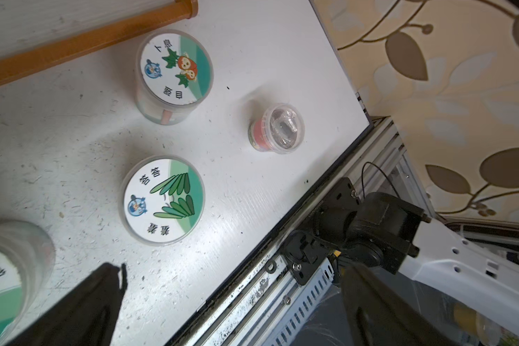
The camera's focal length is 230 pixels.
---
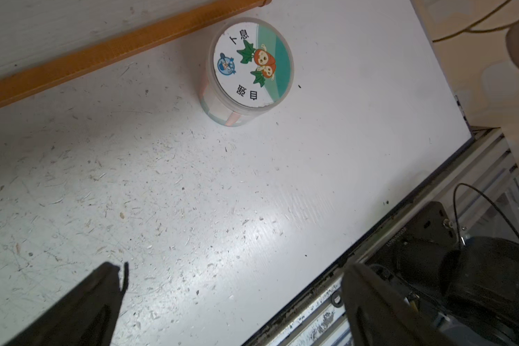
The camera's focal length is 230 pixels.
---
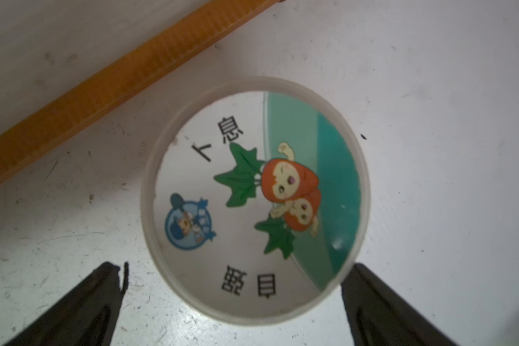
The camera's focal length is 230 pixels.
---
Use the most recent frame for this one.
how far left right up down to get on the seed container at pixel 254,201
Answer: 0.3 in to the right / 1.4 in up
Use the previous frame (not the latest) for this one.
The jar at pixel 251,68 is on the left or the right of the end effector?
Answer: right
